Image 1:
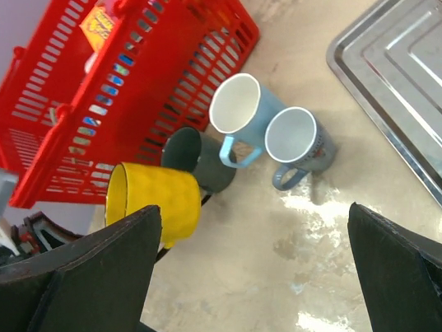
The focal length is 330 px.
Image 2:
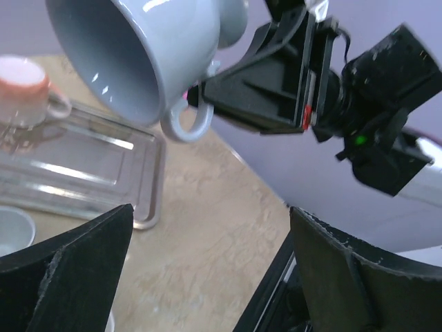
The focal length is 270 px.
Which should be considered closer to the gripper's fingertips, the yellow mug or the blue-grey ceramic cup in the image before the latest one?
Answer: The yellow mug.
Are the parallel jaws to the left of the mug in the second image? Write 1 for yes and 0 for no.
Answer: 0
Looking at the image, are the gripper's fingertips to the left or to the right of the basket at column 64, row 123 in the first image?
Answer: Right.
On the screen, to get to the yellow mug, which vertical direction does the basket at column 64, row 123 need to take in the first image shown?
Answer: Down.
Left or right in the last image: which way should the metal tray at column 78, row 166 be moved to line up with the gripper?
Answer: Right.
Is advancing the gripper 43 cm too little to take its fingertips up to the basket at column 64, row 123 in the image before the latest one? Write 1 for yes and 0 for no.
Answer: 0
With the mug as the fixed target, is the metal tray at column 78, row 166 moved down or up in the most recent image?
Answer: Up.
